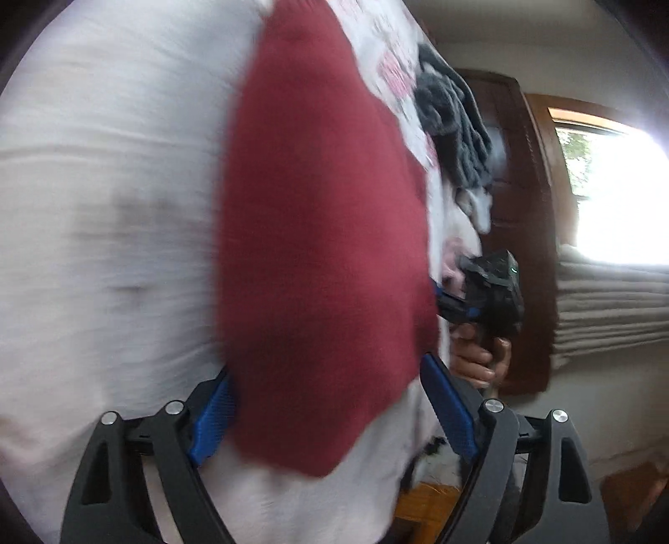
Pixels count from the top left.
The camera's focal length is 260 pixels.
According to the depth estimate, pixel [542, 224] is 0.919 meters from the camera.
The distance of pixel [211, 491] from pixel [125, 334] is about 0.081 meters.
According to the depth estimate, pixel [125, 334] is 0.060 meters from the camera.
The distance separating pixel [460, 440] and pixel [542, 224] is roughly 1.341 meters.
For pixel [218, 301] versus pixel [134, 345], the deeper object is pixel [218, 301].
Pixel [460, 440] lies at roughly 0.066 meters from the camera.
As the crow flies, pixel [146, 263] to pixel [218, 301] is 0.034 meters.
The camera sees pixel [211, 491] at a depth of 0.079 meters.
